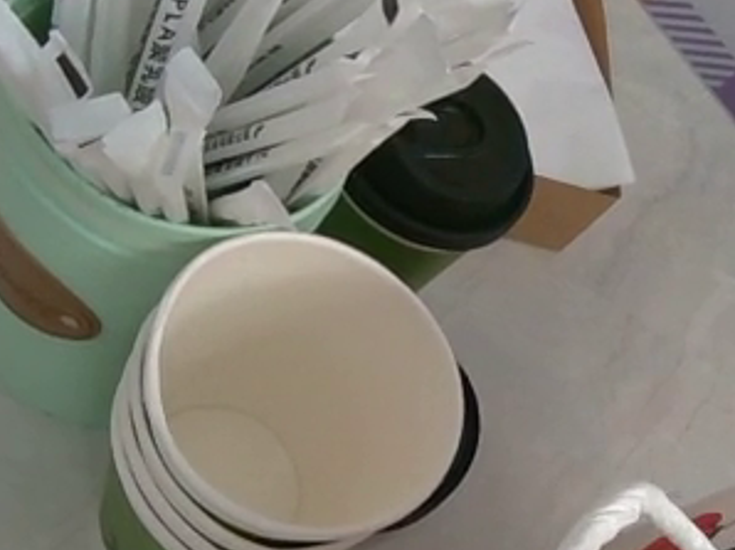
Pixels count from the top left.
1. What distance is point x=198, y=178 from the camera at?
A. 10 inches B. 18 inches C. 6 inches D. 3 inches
A.
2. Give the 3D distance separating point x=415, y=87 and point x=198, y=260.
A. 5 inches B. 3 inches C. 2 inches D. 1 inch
B.
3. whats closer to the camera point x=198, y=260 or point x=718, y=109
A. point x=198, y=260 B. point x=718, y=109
A.
